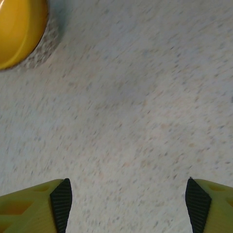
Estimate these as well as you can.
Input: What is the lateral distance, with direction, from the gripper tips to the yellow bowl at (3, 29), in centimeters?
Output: left by 14.9
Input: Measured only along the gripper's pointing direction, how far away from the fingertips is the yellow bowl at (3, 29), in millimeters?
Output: 181
